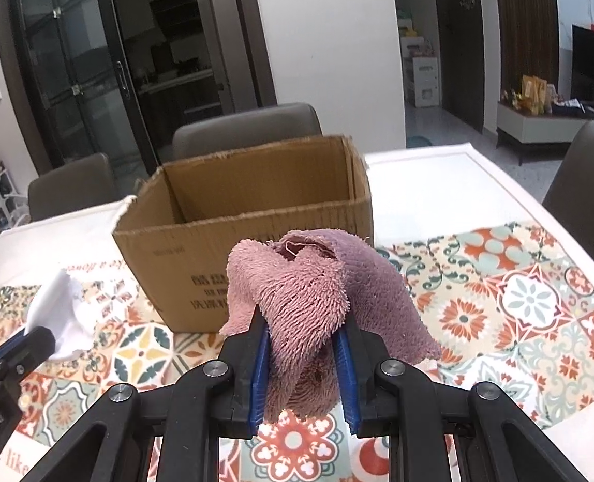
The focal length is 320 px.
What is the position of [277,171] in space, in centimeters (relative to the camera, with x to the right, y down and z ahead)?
(-2.4, -8.3, 37.3)

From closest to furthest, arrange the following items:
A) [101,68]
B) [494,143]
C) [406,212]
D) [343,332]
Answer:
[343,332] → [406,212] → [101,68] → [494,143]

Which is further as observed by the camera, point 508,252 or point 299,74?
point 299,74

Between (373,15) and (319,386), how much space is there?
4.818 feet

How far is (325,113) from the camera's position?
1396 millimetres

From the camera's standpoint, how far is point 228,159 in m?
0.365

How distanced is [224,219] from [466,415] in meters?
0.213

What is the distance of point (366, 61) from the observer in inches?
48.95

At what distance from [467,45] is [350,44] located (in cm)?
198.4

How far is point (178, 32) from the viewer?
9.296ft

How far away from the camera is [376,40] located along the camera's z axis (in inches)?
46.36

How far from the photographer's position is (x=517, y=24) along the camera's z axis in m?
1.567

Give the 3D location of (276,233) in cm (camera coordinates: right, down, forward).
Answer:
(-1.6, -0.6, 24.8)

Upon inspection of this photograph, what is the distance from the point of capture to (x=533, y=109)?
1707 mm

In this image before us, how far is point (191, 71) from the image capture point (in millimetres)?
3131

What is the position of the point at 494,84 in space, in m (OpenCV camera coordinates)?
(1.630, -1.264, 2.022)

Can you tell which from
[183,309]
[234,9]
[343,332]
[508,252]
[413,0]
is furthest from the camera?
[413,0]

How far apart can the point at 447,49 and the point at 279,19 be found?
2520 millimetres

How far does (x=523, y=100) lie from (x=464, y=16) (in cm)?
113.2

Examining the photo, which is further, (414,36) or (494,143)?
(414,36)

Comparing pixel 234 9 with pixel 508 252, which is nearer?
pixel 508 252

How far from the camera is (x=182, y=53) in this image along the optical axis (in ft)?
10.066

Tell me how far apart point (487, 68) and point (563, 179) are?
2353 mm
